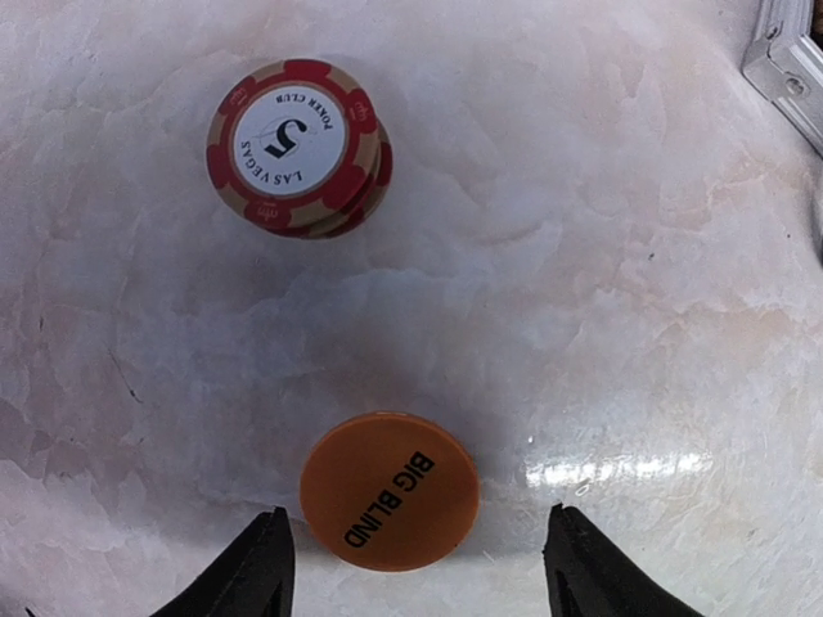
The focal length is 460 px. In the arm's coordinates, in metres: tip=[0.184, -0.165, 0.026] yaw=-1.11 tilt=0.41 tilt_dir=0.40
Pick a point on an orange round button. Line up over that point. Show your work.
Orange round button: pixel (390, 485)
Going straight down, the gripper lands at: (418, 528)
Offset right in the image ~ -0.006 m
Offset up in the image ~ 0.008 m
Image right, in the arm's axes = (cos(yaw), sin(yaw)) = (cos(-1.11), sin(-1.11)) = (0.445, -0.896)
Image up, in the arm's axes = (-sin(yaw), cos(yaw)) = (0.896, 0.445)
Move = offset right * image right + offset up * image up = -0.006 * (0.445, -0.896) + 0.008 * (0.896, 0.445) = (0.004, 0.009) m
Goal = tip + move = (0.184, -0.165) + (0.004, 0.009) = (0.188, -0.156) m
Distance to move = sqrt(0.004**2 + 0.009**2) = 0.010 m
Lined up to begin with (within 0.02 m)? 0.010 < 0.02, so yes
